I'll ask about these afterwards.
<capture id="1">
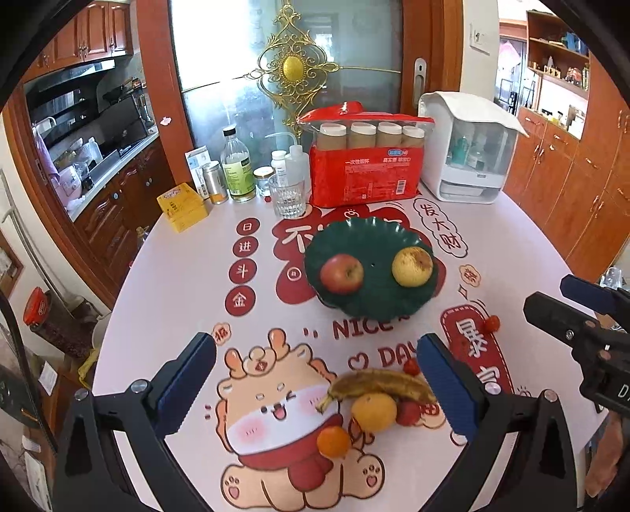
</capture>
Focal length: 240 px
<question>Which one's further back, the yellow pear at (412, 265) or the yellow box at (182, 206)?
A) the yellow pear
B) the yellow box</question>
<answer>B)</answer>
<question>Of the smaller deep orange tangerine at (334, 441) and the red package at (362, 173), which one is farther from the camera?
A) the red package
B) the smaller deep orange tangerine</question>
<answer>A)</answer>
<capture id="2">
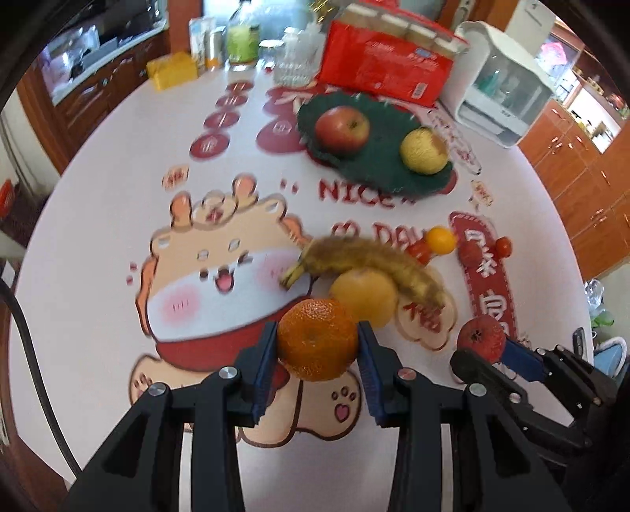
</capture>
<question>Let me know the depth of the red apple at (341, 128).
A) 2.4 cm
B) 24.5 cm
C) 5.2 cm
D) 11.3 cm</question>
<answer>B)</answer>
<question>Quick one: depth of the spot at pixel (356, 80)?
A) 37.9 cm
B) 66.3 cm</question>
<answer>A)</answer>
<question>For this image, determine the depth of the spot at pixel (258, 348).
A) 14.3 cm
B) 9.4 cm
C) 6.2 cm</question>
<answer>B)</answer>
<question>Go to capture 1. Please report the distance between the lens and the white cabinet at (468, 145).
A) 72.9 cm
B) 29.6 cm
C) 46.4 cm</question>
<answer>C)</answer>
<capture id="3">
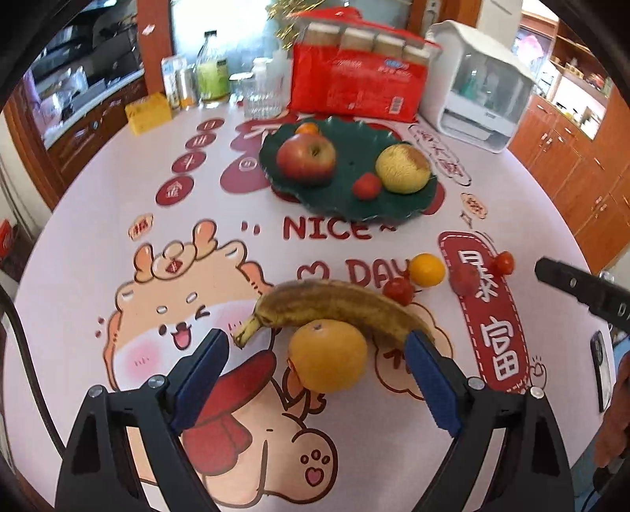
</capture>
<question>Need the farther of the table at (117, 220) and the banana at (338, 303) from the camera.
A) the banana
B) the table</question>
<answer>B)</answer>
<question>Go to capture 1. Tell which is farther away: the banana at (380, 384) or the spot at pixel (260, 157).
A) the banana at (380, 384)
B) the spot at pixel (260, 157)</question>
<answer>B)</answer>
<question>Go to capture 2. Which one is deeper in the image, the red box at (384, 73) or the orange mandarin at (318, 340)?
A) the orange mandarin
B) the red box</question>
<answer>B)</answer>
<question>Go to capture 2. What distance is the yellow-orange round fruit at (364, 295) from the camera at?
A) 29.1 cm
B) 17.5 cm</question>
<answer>B)</answer>
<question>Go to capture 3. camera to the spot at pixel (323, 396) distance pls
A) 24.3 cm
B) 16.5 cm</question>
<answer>B)</answer>
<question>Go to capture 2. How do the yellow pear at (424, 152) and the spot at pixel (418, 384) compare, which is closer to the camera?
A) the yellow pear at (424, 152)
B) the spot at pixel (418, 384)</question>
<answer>B)</answer>
